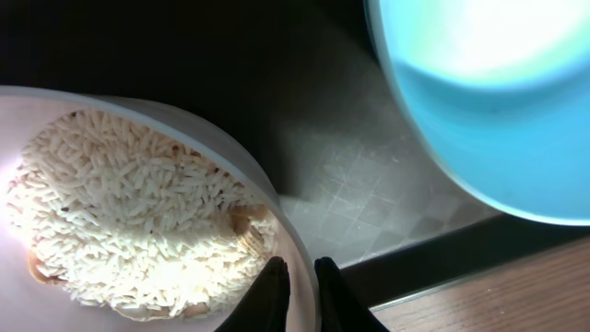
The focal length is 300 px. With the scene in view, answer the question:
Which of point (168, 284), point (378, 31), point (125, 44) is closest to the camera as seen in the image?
point (378, 31)

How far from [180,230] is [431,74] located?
0.328ft

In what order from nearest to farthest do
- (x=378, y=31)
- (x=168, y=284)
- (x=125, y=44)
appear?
1. (x=378, y=31)
2. (x=125, y=44)
3. (x=168, y=284)

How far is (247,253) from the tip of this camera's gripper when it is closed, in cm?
2.4

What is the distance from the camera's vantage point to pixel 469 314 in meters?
0.150

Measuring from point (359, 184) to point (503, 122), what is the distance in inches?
1.98

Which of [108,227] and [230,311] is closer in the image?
[230,311]

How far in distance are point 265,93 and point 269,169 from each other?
27mm

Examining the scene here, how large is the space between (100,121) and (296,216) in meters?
0.074

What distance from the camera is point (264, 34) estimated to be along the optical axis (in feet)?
0.297

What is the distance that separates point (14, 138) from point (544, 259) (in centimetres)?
21.4

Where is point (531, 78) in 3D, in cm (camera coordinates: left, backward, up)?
(-7.5, -9.5, 2.8)

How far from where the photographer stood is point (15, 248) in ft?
0.350

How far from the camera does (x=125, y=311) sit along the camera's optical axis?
0.393 feet

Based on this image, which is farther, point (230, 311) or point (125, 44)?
point (125, 44)

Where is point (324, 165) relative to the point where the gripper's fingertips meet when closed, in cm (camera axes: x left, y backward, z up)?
(-1.1, -1.4, 3.4)

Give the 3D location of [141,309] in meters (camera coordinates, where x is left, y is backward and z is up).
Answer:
(0.063, -0.120, -0.057)

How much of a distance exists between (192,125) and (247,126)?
2.1 centimetres

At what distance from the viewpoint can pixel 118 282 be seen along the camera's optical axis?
0.115 m

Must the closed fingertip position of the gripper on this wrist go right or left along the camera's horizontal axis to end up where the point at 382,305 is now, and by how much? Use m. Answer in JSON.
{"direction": "right", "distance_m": 0.035}

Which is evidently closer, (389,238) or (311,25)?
(311,25)

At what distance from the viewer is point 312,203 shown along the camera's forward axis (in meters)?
0.115

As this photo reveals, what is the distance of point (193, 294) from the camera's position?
11.8 centimetres

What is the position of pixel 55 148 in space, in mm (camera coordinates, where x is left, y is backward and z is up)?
(79, -97, 6)

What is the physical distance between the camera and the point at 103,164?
0.098m

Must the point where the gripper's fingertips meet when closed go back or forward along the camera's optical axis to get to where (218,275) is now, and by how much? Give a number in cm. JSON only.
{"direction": "forward", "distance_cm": 2.0}

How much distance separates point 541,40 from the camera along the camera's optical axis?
0.092 m
